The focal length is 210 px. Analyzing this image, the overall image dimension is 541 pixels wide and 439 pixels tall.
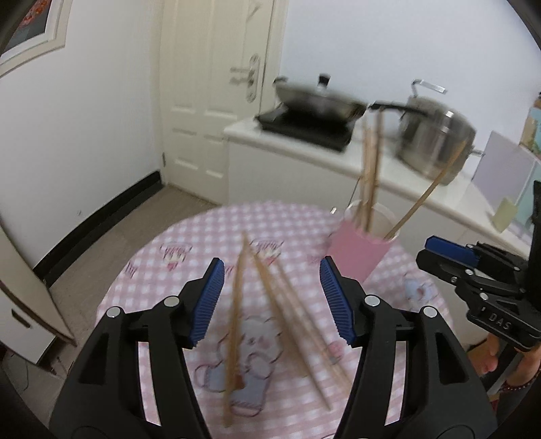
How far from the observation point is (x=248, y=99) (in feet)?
3.196

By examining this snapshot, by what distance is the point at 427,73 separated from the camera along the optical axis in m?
0.556

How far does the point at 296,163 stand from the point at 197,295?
19.08 inches

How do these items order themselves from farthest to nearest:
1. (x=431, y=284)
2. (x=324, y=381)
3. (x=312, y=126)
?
(x=312, y=126) → (x=431, y=284) → (x=324, y=381)

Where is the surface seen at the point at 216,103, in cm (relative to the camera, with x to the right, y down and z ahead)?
(-31.9, -60.2, 105.8)

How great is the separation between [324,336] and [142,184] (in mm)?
1698

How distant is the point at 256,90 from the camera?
0.928 meters

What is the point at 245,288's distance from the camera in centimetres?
27.6

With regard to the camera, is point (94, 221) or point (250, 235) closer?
point (250, 235)

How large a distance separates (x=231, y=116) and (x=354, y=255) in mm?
1054

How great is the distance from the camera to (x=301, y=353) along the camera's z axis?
0.209 m

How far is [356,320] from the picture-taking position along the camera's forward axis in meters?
0.068

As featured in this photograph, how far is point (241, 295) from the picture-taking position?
26.4 cm

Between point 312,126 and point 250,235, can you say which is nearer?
point 250,235

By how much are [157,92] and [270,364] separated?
1602 millimetres

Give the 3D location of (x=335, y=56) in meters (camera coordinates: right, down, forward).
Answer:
(0.273, -0.656, 0.697)

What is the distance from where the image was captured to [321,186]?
1.762 ft
